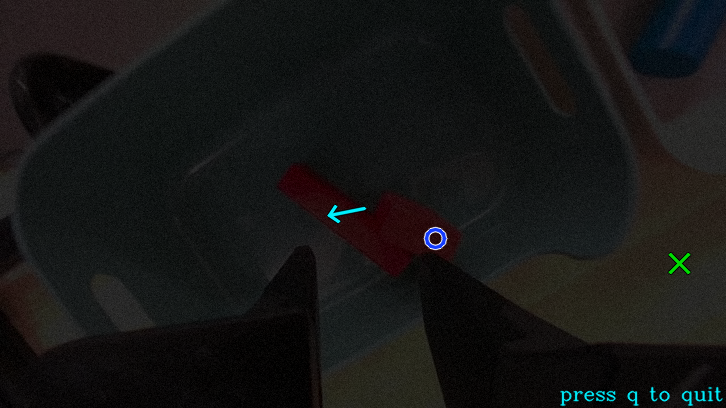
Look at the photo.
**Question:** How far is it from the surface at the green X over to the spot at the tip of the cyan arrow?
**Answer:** That's roughly 20 centimetres.

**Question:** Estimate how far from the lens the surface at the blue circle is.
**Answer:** Estimated at 15 centimetres.

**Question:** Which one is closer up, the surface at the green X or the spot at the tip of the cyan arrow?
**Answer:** The spot at the tip of the cyan arrow, it seems.

